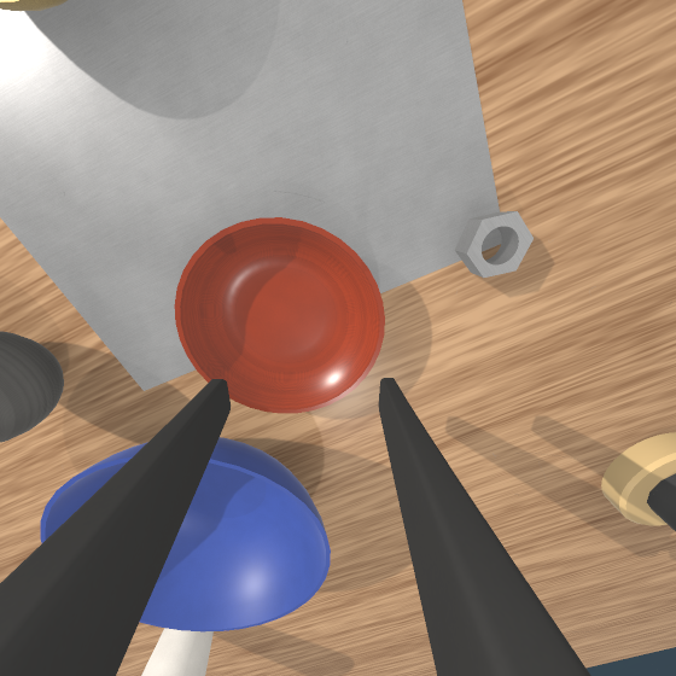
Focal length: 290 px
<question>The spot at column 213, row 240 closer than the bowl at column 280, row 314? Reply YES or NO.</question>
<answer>YES</answer>
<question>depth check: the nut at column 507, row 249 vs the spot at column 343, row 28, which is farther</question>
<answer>It's the nut at column 507, row 249.</answer>
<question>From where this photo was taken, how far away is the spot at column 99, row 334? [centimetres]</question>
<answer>Close to 19.2cm.</answer>
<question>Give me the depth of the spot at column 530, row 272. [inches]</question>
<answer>7.3in from the camera.</answer>
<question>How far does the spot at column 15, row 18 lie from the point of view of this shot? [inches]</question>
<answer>Its depth is about 5.2in.</answer>
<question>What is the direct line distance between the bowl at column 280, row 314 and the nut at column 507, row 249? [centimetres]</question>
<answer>They're about 14.2cm apart.</answer>
